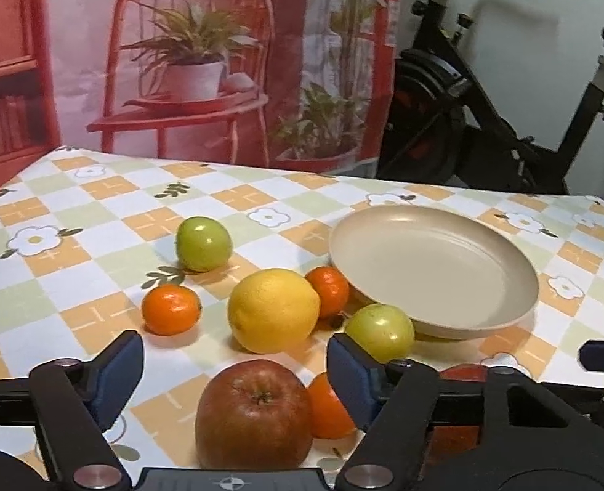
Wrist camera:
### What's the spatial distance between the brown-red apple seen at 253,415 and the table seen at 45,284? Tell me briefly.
Roughly 23.5 cm in a straight line.

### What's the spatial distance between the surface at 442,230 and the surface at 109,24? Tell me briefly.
Roughly 69.6 cm in a straight line.

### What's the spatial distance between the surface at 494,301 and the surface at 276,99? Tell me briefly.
Roughly 87.7 cm in a straight line.

